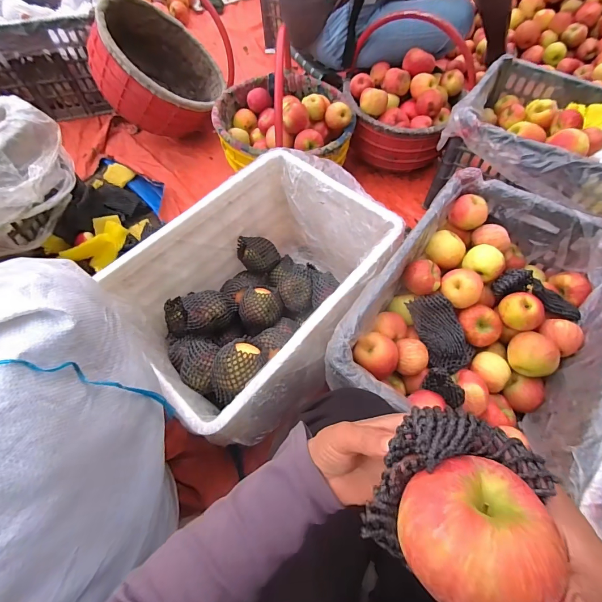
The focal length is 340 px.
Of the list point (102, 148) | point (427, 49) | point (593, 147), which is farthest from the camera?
point (102, 148)

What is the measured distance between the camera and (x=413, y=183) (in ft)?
3.464

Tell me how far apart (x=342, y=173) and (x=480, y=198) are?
28.3cm

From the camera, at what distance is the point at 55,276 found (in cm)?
35.7

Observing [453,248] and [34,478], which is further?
[453,248]

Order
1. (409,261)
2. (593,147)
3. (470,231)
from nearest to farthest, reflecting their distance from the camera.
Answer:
(409,261) → (470,231) → (593,147)

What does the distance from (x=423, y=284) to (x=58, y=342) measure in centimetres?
51.6

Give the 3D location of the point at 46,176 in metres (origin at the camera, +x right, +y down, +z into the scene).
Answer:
(-0.559, -0.279, 0.765)

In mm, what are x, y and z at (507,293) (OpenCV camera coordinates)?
(377, -14, 593)

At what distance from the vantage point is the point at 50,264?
0.413 metres

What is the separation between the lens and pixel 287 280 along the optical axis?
0.726 m

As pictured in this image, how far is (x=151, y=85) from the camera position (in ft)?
3.028

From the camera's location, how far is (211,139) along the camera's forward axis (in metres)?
1.140

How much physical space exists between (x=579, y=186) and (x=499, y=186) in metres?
0.226

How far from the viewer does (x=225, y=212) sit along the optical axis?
0.715 m

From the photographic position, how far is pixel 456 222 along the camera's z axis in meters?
0.665

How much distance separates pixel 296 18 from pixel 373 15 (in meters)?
0.272

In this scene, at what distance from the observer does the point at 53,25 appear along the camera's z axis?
1.028 meters

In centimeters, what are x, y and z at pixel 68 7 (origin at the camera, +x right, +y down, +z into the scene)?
(-79.4, -101.0, 115.6)

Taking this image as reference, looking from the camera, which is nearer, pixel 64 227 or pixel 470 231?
pixel 470 231

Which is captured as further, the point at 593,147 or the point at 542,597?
the point at 593,147

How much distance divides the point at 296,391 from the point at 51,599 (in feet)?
1.108

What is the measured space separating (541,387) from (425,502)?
535 mm
